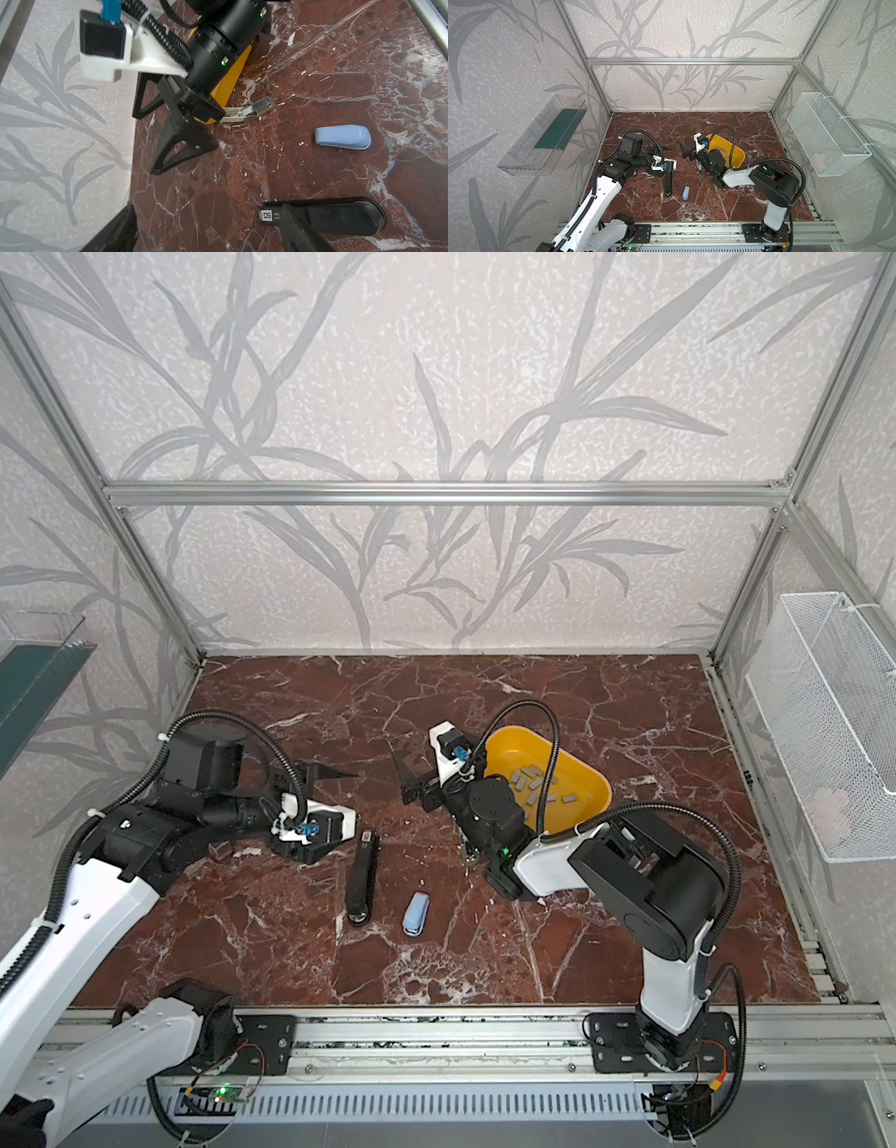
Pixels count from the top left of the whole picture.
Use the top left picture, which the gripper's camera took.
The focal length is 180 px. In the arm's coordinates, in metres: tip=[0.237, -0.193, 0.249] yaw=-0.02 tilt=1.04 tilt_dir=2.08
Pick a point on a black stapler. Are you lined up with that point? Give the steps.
Black stapler: at (340, 218)
Where the gripper would land if lowered vertically: (314, 196)
Offset right in the image ≈ 0.034 m
Offset up in the image ≈ -0.018 m
Image right, in the arm's axes = (cos(yaw), sin(yaw)) = (cos(-0.02), sin(-0.02)) = (1.000, -0.020)
Image up, in the arm's axes = (-sin(yaw), cos(yaw)) = (0.020, 1.000)
Move = offset right · image right + offset up · image up = 0.034 · (1.000, -0.020) + (-0.018) · (0.020, 1.000) = (0.034, -0.019) m
Target = tip + move = (0.237, -0.193) + (0.034, -0.019) = (0.271, -0.212) m
Distance to move = √(0.034² + (-0.019)²) = 0.039 m
Lined up (within 0.02 m)? 0.039 ≥ 0.02, so no
